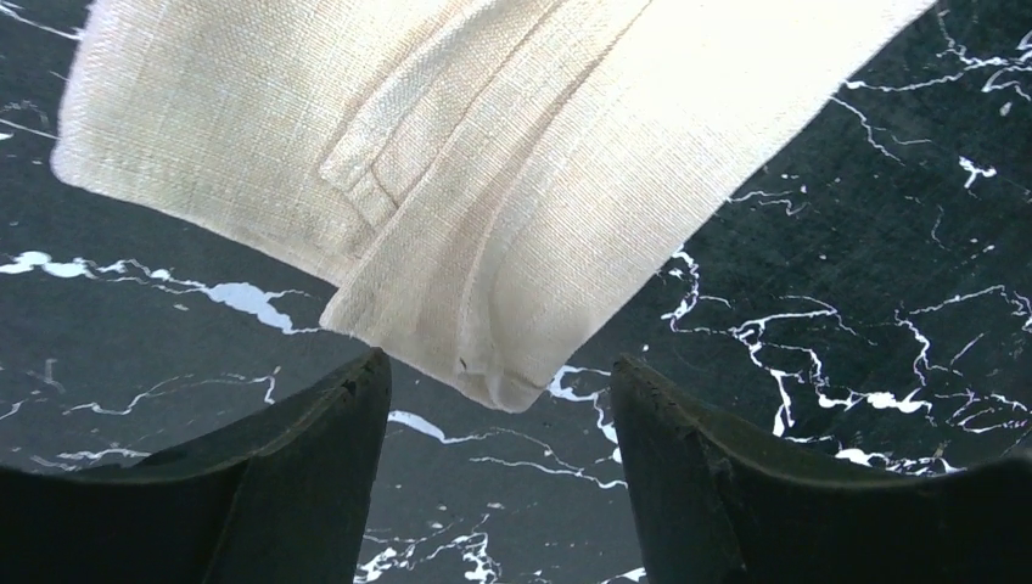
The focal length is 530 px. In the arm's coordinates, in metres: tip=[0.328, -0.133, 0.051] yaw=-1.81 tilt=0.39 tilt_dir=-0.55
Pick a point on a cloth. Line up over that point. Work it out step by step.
Cloth: at (471, 152)
Going straight down, the gripper lands at: (494, 342)
Offset right in the picture ≈ -0.004 m
Offset up in the picture ≈ 0.054 m
Picture right, in the arm's axes = (cos(yaw), sin(yaw)) = (cos(-1.81), sin(-1.81)) = (-0.237, -0.972)
Picture up, in the arm's axes = (-sin(yaw), cos(yaw)) = (0.972, -0.237)
Move = offset right * picture right + offset up * picture up = -0.004 * (-0.237, -0.972) + 0.054 * (0.972, -0.237) = (0.053, -0.009) m
New position = tip + move = (0.328, -0.133) + (0.053, -0.009) = (0.381, -0.142) m
Length of the move = sqrt(0.053^2 + (-0.009)^2) = 0.054 m
Lined up to begin with (within 0.02 m)? 0.054 >= 0.02, so no
